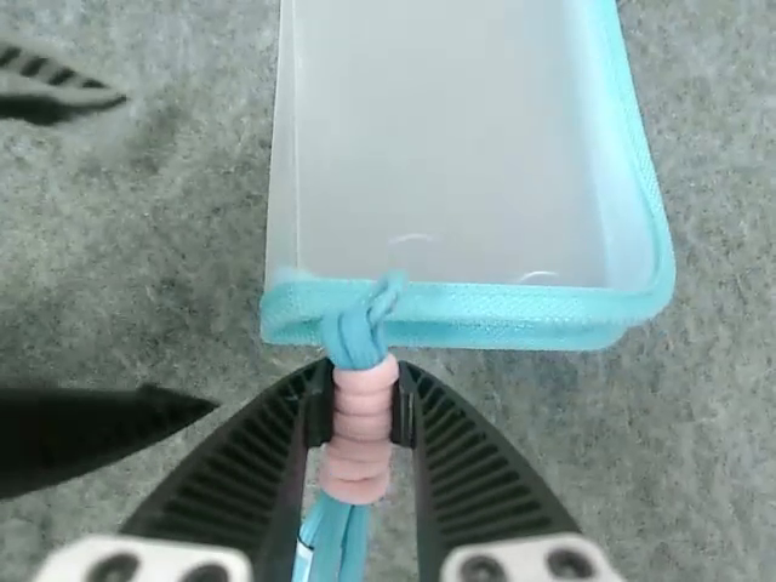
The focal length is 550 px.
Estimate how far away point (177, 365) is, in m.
0.219
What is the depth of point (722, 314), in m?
0.255
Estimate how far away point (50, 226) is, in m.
0.214
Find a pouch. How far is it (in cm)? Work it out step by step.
Position in the image: (449, 147)
Edges: (270, 175), (655, 175)
Size in the image = 655 - 270 = 385 px
Real size: about 15.8 cm
Distance = focal length * real size / size in the image = 550 * 15.8 / 385 = 22.6 cm
